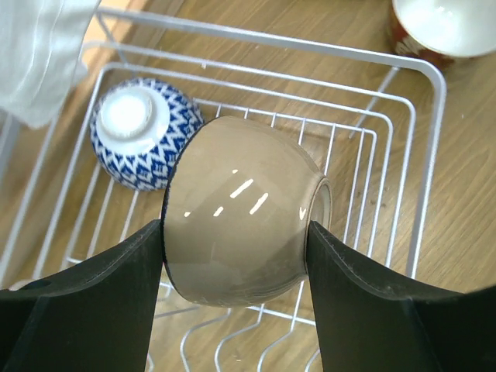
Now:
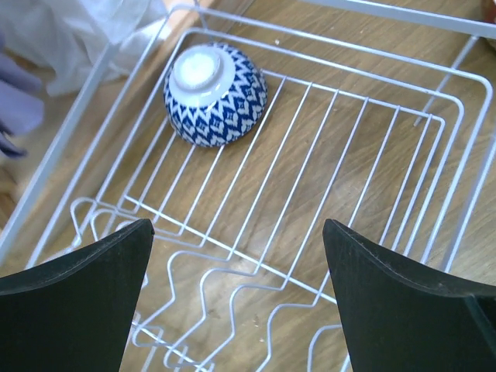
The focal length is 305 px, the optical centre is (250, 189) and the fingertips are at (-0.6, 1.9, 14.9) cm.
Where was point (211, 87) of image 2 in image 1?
[147, 133]
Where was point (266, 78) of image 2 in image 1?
[201, 108]
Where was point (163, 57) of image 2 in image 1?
[83, 99]
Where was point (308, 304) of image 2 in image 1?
[287, 335]
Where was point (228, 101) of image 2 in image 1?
[167, 143]
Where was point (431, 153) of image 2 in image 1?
[370, 162]
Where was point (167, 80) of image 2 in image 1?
[94, 128]
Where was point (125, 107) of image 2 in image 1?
[48, 160]
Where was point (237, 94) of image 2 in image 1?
[176, 135]
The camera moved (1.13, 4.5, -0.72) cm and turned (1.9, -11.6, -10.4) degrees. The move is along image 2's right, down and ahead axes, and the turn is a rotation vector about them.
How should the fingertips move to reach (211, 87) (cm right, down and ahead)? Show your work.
Match in image 1: (147, 133)
Lens distortion: small
With the camera's turn undone = (147, 133) rotated by (-1.9, 11.6, 10.4) degrees = (222, 134)
Shift in y = 134 − 87 = 47 px
Pixels from centre = 134 − 189 = -55 px
Depth = (focal length × move down − pixels from centre × move ahead) / shift = (305 × 4.5 − (-55) × (-0.72)) / 47 = (1372.5 − 39.6) / 47 = 1332.9 / 47 = 28.4 cm
Right of the camera = (x − centre x) × depth / focal length = (211 − 250) × 28.4 / 305 = -3.6 cm
Down from the camera = (y − centre y) × depth / focal length = (87 − 189) × 28.4 / 305 = -9.5 cm
From the fingertips = (right, down, depth) − fingertips = (-3.6, -9.5, 28.4) − (-0.6, 1.9, 14.9) = (-3.0, -11.4, 13.5) cm
Between the fingers? no
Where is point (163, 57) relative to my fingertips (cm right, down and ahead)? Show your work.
Match in image 1: (83, 99)
Lens distortion: small
With the camera's turn undone = (83, 99) rotated by (-1.9, 11.6, 10.4) degrees = (173, 96)
Shift in y = 96 − 57 = 39 px
Pixels from centre = 96 − 189 = -93 px
Depth = (focal length × move down − pixels from centre × move ahead) / shift = (305 × 4.5 − (-93) × (-0.72)) / 39 = (1372.5 − 66.96) / 39 = 1305.54 / 39 = 33.5 cm
Right of the camera ≈ -9.6 cm
Down from the camera ≈ -14.7 cm
From the fingertips = (right, down, depth) − fingertips = (-9.6, -14.7, 33.5) − (-0.6, 1.9, 14.9) = (-9.0, -16.6, 18.6) cm
Between the fingers? no
